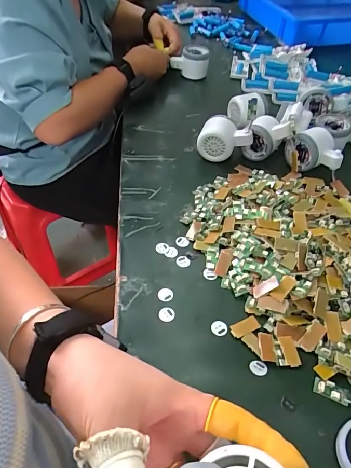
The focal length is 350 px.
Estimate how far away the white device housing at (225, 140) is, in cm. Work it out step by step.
Endpoints: (196, 139), (253, 139)
True size ≈ 9.1 cm
Size in pixels = 253 - 196 = 57 px
Depth = focal length * true size / size in pixels = 350 * 9.1 / 57 = 55.9 cm
